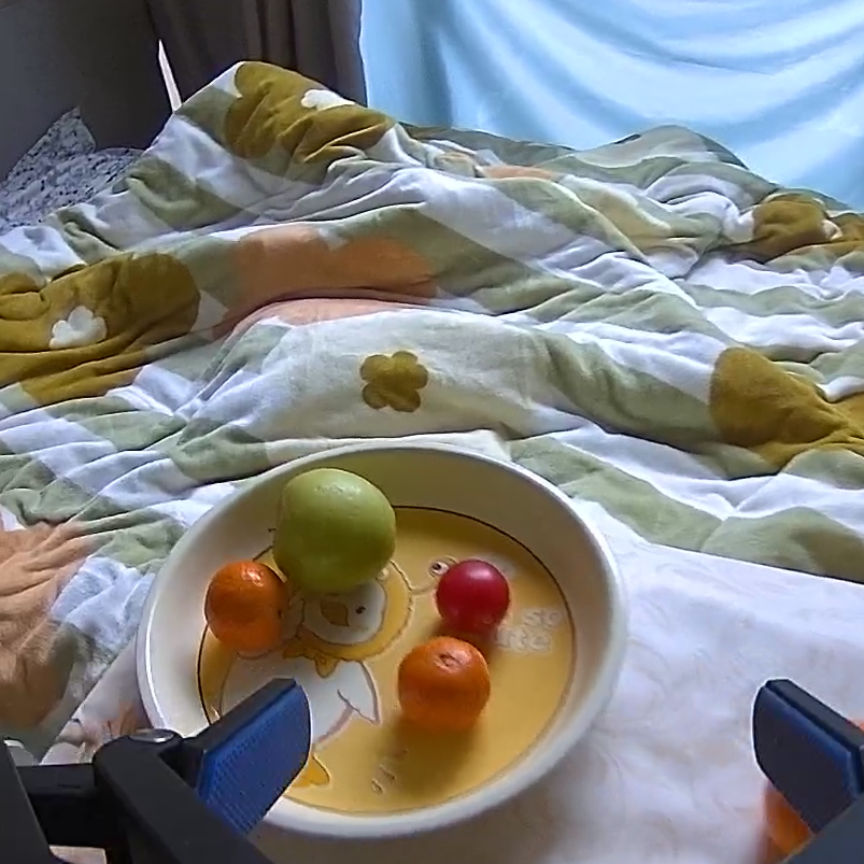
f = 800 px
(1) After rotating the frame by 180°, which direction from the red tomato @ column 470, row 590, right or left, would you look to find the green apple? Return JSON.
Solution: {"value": "right"}
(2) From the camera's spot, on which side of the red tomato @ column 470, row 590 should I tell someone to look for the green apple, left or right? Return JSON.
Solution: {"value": "left"}
